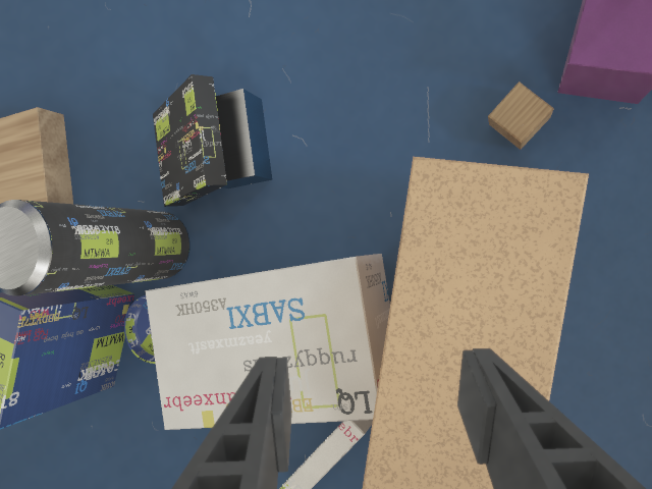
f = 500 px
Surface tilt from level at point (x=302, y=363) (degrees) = 0
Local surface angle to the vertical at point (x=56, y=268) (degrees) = 0
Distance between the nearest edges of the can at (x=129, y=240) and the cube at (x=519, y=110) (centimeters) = 23
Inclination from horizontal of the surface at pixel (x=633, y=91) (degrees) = 90
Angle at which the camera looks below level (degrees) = 70
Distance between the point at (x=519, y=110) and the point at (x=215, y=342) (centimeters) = 23
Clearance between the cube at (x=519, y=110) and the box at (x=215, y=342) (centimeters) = 11
